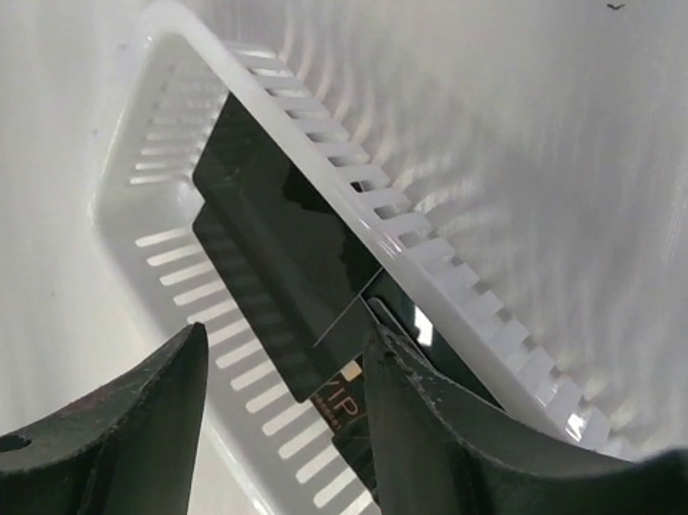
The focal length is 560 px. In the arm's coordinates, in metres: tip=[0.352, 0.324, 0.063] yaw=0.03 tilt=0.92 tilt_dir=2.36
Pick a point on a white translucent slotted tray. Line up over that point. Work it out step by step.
White translucent slotted tray: pixel (273, 440)
Spot straight below the gripper: (362, 303)
Offset right in the picture ≈ -0.023 m
Offset up in the picture ≈ -0.050 m
Picture right, in the arm's axes = (cos(yaw), sin(yaw)) = (cos(0.03), sin(0.03)) = (1.000, 0.030)
Picture up, in the arm's axes = (-sin(yaw), cos(yaw)) = (-0.030, 1.000)
Move = offset right * picture right + offset up * picture up = -0.023 * (1.000, 0.030) + (-0.050) * (-0.030, 1.000) = (-0.021, -0.051) m
Goal = tip + move = (0.352, 0.324) + (-0.021, -0.051) = (0.331, 0.273) m
Length of the move = sqrt((-0.021)^2 + (-0.051)^2) = 0.055 m
Already lined up (within 0.02 m)? 0.055 >= 0.02, so no
